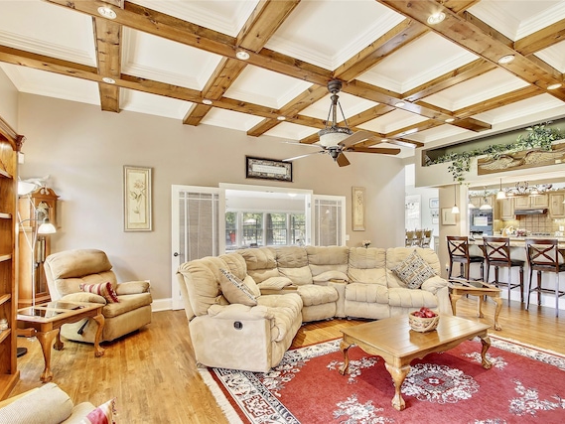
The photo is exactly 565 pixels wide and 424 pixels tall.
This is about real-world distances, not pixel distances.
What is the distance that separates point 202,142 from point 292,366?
12.9ft

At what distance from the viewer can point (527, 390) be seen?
2.48m

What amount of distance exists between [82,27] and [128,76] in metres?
0.76

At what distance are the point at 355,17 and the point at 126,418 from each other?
3685mm

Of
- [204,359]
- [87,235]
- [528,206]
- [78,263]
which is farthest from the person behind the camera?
[528,206]

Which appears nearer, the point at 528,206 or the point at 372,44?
the point at 372,44

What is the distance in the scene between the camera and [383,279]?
4583 millimetres

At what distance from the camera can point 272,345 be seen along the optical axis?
281cm

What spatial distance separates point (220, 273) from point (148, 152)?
2823 mm

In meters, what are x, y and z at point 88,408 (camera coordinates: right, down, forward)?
(-0.85, 0.86, 1.31)

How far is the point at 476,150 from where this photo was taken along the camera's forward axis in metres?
6.08

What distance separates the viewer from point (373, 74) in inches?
149

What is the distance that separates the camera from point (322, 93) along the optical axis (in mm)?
3920

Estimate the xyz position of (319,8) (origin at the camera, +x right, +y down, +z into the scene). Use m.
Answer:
(0.31, -1.74, 2.60)

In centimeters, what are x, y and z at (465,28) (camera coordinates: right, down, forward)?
(156, -157, 263)

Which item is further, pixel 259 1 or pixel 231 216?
pixel 231 216

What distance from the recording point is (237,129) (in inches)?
223

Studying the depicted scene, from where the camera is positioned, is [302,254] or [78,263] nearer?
[78,263]

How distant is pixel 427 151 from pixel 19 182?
7.16 m

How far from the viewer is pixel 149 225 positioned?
4.82 meters

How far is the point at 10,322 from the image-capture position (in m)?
2.52

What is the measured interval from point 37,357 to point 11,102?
3073mm

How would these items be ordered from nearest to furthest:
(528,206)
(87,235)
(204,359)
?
(204,359)
(87,235)
(528,206)
